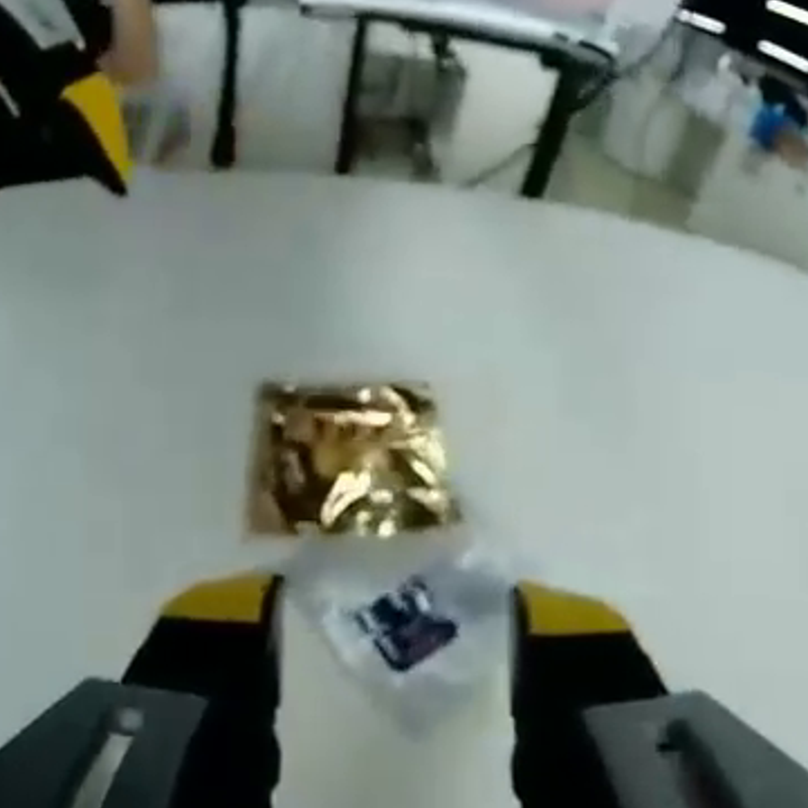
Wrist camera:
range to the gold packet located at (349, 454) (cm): 15.4
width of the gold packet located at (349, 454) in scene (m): 0.064
